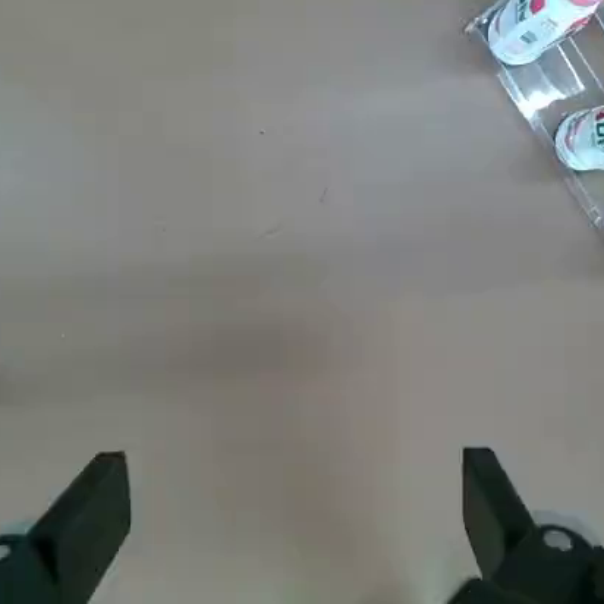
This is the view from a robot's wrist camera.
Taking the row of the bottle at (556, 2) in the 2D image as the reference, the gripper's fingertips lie below it.
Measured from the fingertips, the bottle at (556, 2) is 44.0 centimetres away.
